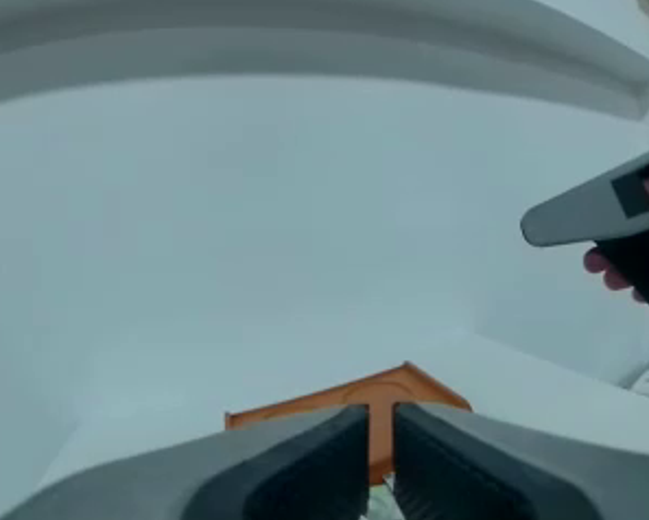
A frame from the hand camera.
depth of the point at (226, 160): 51.6 cm
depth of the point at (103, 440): 44.3 cm
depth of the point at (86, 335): 47.6 cm
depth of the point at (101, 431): 46.7 cm
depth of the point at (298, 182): 54.6 cm
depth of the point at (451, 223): 62.2 cm
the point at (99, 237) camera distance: 47.5 cm
